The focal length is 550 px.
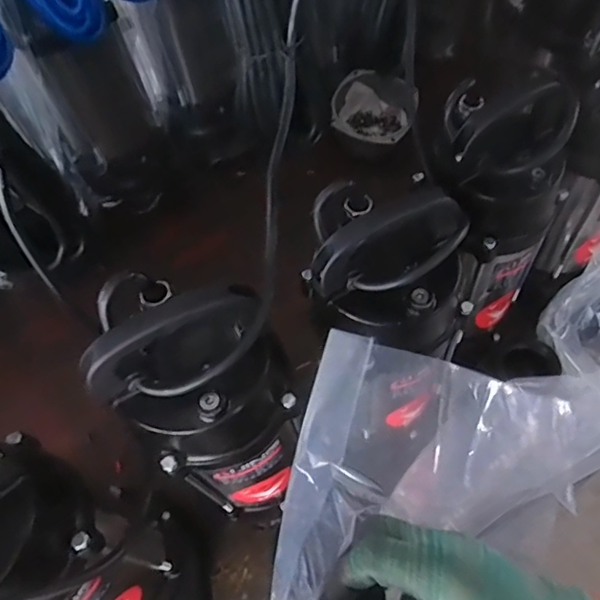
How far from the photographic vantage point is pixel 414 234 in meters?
0.430

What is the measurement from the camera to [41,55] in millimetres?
679

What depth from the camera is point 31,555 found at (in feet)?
1.141

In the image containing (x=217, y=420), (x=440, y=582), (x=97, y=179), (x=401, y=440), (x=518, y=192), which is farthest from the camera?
(x=97, y=179)

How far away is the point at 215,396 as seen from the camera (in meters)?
0.360

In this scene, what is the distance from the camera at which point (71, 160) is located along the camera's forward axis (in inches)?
32.68

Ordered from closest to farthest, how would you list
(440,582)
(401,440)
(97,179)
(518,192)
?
(440,582), (518,192), (401,440), (97,179)

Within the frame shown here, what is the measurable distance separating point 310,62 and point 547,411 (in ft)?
2.028

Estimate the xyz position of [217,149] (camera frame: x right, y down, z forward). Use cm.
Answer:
(-12.7, -24.1, 93.9)

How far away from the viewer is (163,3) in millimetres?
776

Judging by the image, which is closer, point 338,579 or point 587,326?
point 338,579

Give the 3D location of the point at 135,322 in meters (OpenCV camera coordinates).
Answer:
(-0.100, 0.016, 0.356)

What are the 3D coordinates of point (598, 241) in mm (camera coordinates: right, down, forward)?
(349, -68, 607)

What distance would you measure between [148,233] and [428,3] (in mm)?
632

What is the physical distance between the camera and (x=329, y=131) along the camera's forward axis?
0.889 m

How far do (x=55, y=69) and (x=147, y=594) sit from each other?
60.0cm

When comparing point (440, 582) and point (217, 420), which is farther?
point (217, 420)

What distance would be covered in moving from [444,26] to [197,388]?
928 mm

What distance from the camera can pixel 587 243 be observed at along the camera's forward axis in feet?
1.986

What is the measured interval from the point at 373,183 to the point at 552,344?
400 millimetres

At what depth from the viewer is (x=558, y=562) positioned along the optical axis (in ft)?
3.835

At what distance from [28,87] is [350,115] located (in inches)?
19.02

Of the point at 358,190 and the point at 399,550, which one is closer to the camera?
the point at 399,550
